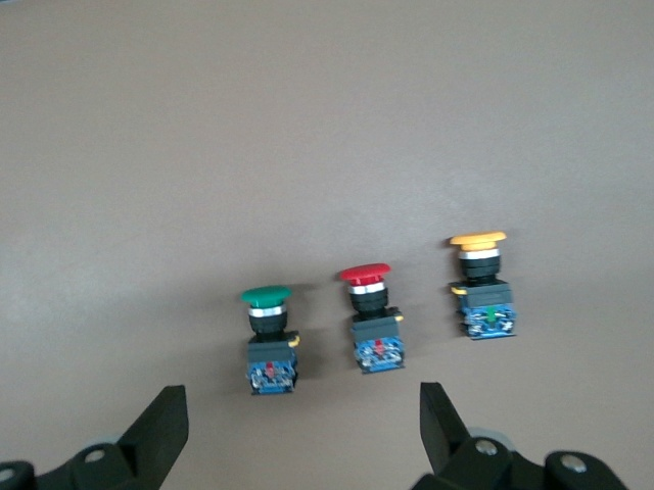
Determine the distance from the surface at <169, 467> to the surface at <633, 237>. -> 35.0 cm
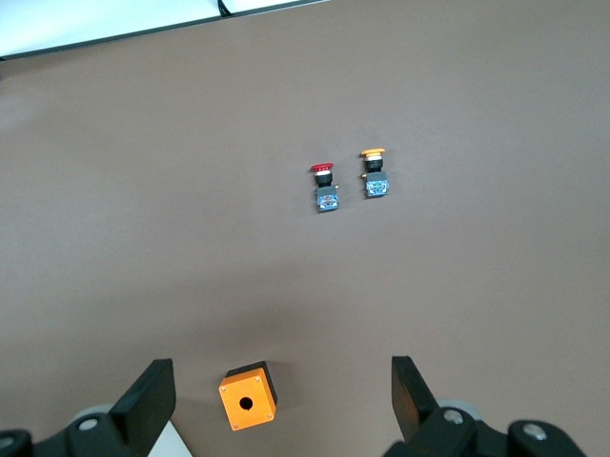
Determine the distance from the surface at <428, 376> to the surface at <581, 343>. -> 27.1 cm
